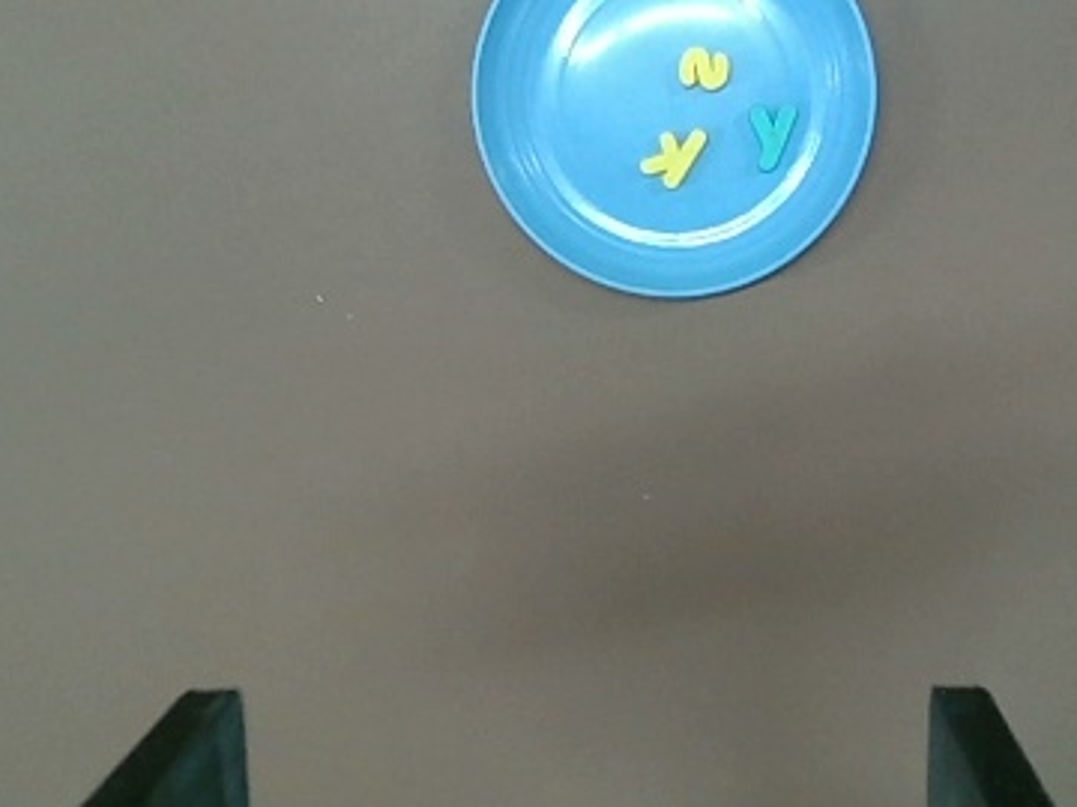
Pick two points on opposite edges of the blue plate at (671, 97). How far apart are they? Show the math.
Actual size ~ 19.7 cm
Edge pixels: (474, 94), (875, 94)
Apparent size = 875 - 474 = 401 px
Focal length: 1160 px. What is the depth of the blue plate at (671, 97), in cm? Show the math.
Depth = focal length * actual size / apparent size = 1160 * 19.7 / 401 = 57.0 cm
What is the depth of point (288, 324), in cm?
61.6
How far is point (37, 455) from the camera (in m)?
0.632
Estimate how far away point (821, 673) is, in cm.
63.0
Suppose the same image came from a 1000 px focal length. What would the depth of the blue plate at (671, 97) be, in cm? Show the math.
Depth = focal length * actual size / apparent size = 1000 * 19.7 / 401 = 49.1 cm
